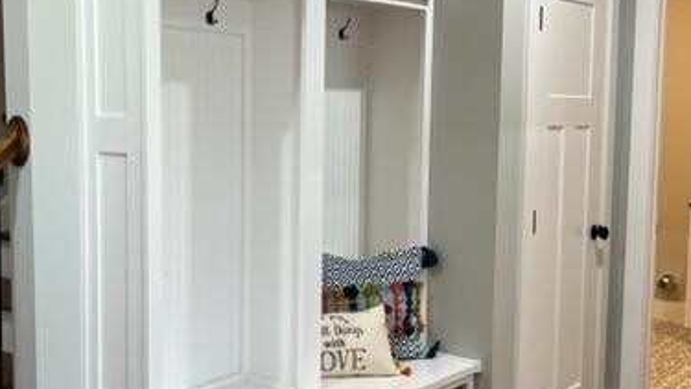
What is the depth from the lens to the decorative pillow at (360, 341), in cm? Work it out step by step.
Opposite edges: (320, 364), (397, 364)
Real size parallel to the image plane ≈ 27.0 cm
Size in the image = 397 − 320 = 77 px
Focal length ≈ 880 px
Depth = focal length × real size ÷ size in the image = 880 × 27.0 ÷ 77 = 308.6 cm
